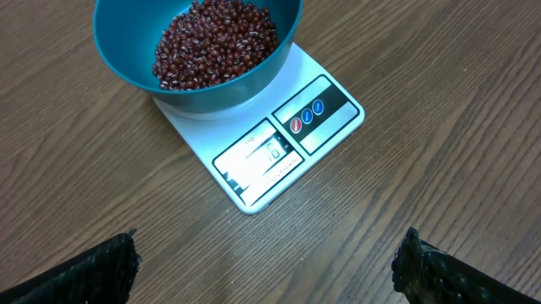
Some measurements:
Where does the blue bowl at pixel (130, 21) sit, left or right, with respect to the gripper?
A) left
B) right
A) left
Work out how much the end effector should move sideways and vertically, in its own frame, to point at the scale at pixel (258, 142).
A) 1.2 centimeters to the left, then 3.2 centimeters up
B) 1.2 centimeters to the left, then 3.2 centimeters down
B) 1.2 centimeters to the left, then 3.2 centimeters down
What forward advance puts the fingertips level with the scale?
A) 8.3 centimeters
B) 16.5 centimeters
B) 16.5 centimeters
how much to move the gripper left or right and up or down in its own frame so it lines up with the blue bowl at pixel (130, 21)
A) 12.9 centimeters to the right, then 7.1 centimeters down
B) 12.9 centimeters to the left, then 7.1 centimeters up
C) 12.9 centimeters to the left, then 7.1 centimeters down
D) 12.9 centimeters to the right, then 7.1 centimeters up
B) 12.9 centimeters to the left, then 7.1 centimeters up
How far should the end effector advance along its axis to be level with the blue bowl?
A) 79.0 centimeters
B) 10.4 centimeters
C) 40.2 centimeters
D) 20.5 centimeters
D) 20.5 centimeters
